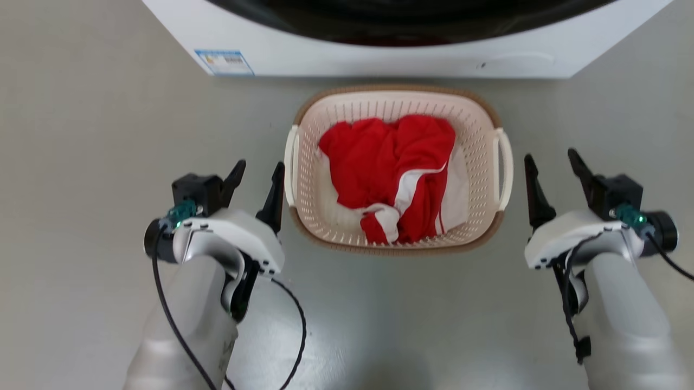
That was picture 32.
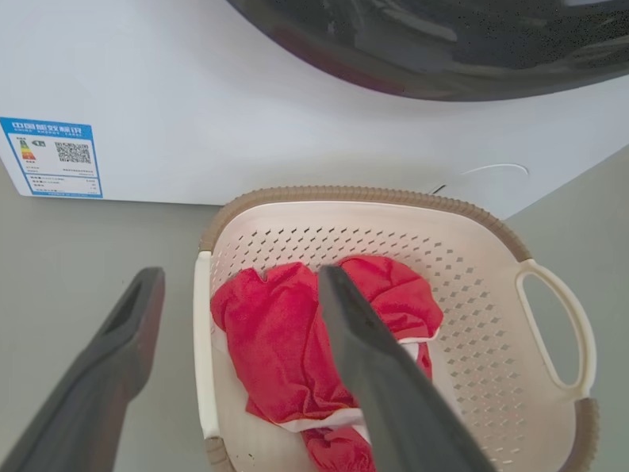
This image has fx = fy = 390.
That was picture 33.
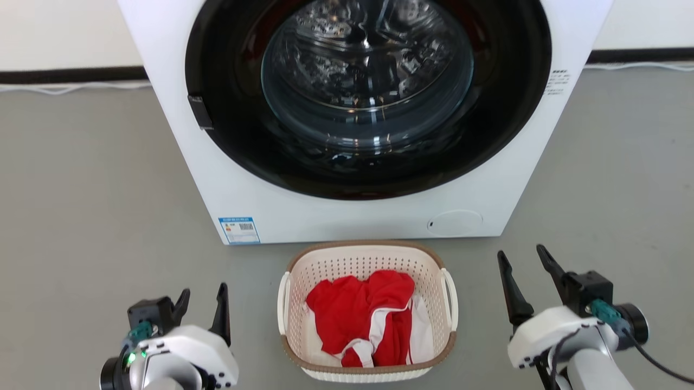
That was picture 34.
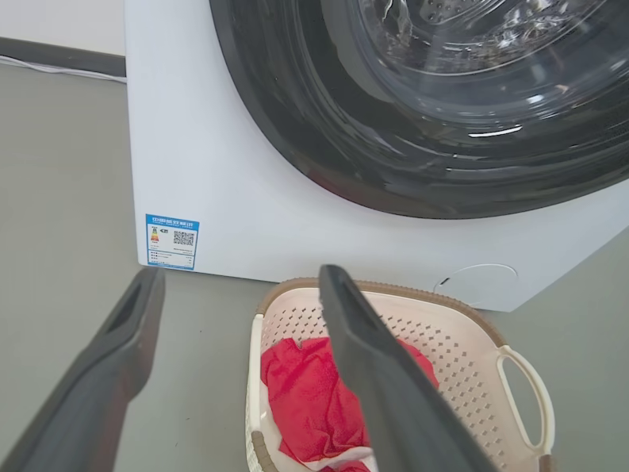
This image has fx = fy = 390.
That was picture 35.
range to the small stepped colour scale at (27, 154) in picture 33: 31.7 centimeters
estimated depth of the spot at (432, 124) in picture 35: 42.5 centimeters
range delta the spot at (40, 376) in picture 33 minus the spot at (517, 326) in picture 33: -8.6 centimeters
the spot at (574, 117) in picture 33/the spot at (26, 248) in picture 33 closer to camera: the spot at (26, 248) in picture 33
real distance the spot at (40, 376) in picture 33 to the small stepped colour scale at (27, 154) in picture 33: 20.5 centimeters
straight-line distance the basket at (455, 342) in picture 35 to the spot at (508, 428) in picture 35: 11.9 centimeters
